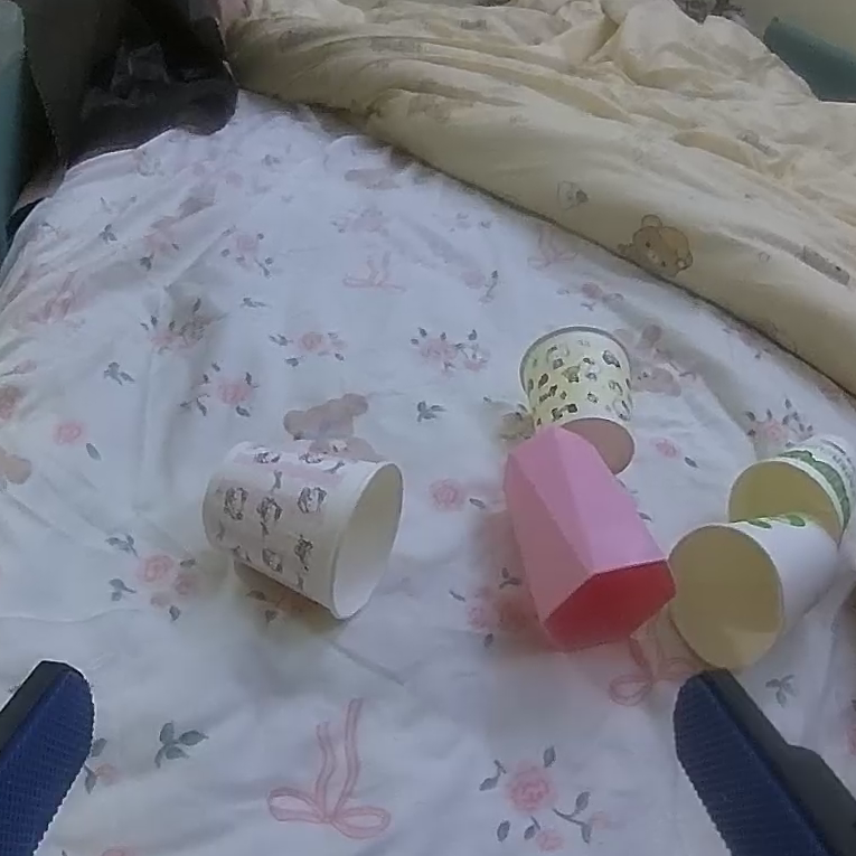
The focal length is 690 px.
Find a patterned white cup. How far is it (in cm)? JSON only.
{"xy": [304, 524], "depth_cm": 27.9}
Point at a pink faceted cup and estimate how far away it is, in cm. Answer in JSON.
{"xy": [583, 546], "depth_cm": 28.5}
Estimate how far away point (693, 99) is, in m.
0.850
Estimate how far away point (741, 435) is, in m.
0.435
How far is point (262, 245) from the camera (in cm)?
53.0
